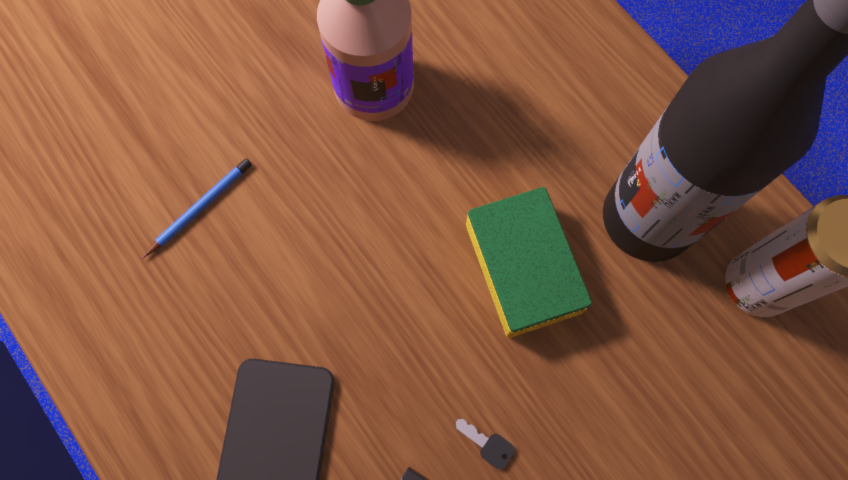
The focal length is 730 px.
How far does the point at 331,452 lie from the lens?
0.530 meters

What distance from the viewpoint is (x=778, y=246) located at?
0.478m

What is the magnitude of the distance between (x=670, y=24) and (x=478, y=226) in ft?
3.530

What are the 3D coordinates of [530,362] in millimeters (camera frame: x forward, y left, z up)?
(549, -80, -92)

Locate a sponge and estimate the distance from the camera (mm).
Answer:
(527, 262), 537 mm

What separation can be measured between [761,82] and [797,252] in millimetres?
146

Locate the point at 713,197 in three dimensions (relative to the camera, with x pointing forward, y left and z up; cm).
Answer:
(43.2, -17.2, 2.5)

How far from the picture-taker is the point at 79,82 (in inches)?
24.25

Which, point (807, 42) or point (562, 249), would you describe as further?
point (562, 249)

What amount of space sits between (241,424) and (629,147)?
374 mm

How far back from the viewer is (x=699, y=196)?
0.437m

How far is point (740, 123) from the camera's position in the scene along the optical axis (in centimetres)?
37.4

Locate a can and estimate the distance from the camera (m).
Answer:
(793, 262), 0.462 m

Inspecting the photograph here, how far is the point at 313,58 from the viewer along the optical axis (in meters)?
0.623

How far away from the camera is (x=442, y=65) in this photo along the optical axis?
2.036 ft

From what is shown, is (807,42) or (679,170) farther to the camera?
(679,170)

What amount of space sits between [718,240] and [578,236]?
0.111 m

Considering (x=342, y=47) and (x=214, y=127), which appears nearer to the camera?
(x=342, y=47)

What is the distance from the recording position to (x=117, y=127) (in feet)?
1.982
